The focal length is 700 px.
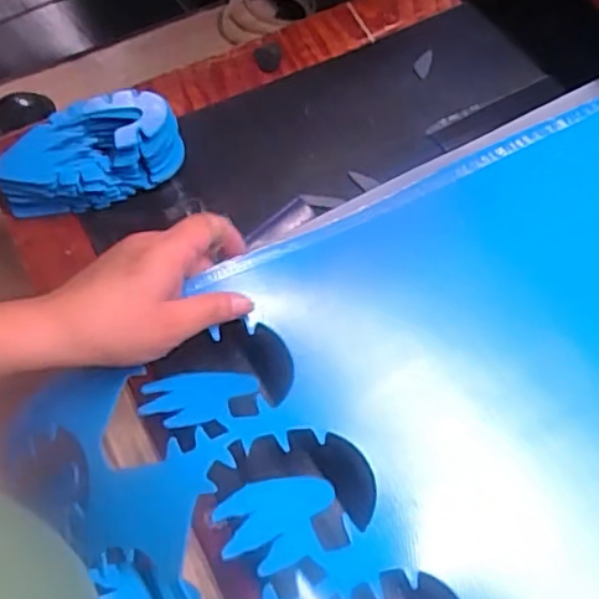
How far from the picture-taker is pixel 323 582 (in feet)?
1.144

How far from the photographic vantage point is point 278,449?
15.55 inches

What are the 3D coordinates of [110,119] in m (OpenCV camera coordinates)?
(-0.146, -0.139, 0.538)

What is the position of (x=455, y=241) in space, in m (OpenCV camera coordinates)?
(0.109, -0.041, 0.483)

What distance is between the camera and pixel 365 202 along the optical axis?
495 millimetres

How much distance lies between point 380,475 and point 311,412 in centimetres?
5.2

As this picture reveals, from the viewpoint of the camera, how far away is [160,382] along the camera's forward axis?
425mm

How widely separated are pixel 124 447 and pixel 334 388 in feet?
0.440

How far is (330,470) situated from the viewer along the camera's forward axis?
0.397 metres

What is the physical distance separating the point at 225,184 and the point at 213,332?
7.00 inches

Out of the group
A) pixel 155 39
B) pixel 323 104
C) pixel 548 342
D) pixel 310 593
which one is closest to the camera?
pixel 310 593

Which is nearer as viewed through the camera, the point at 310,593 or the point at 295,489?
the point at 310,593

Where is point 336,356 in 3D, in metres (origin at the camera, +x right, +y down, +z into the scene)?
(0.024, 0.035, 0.443)

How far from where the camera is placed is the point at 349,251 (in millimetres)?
479

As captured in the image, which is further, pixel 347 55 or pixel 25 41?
pixel 25 41

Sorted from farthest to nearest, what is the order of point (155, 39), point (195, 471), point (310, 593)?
1. point (155, 39)
2. point (195, 471)
3. point (310, 593)

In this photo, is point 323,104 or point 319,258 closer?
point 319,258

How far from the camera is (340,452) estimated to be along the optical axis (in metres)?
0.404

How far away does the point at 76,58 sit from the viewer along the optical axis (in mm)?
980

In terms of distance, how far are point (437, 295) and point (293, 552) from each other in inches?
7.68

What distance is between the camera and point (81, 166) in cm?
52.0

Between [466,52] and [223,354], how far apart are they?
1.226 ft

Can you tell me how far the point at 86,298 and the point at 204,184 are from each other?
0.204 metres
